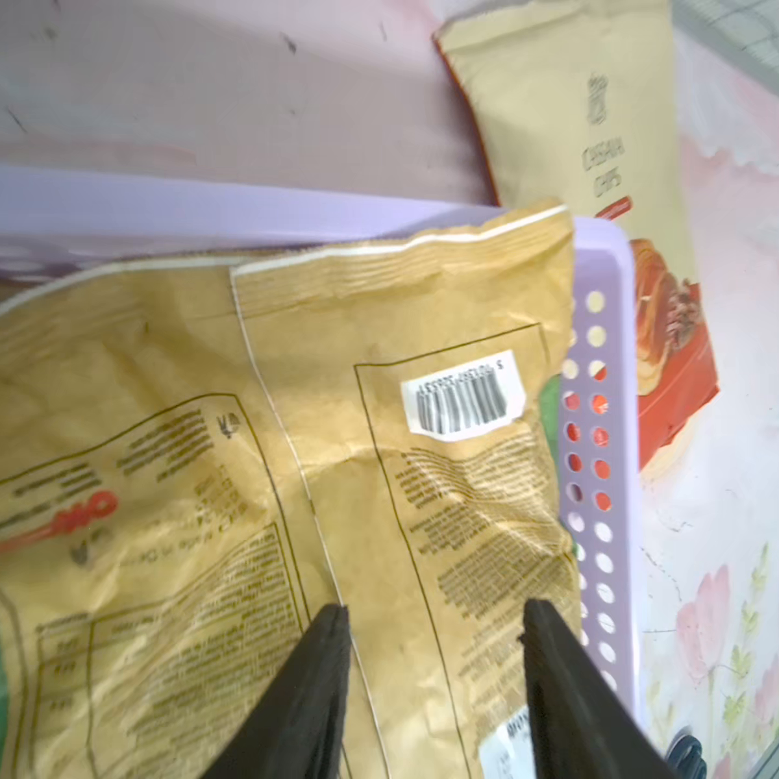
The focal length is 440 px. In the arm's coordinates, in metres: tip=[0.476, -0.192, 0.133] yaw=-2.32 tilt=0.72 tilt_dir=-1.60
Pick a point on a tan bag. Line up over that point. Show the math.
Tan bag: at (130, 458)
Spot straight below the gripper: (343, 544)
Error right in the image ≈ -0.056 m
Error up in the image ≈ 0.032 m
Image right, in the arm's axes = (cos(yaw), sin(yaw)) = (cos(-2.32), sin(-2.32)) = (-0.681, -0.732)
Image up, in the arm's axes = (-sin(yaw), cos(yaw)) = (0.732, -0.681)
Move = error right · image right + error up · image up = -0.056 · (-0.681, -0.732) + 0.032 · (0.732, -0.681) = (0.062, 0.019) m
New position = tip + move = (0.476, -0.192) + (0.062, 0.019) = (0.538, -0.173) m
Distance to move = √(0.062² + 0.019²) = 0.065 m
Lined up before the move (within 0.02 m)? 0.065 ≥ 0.02, so no
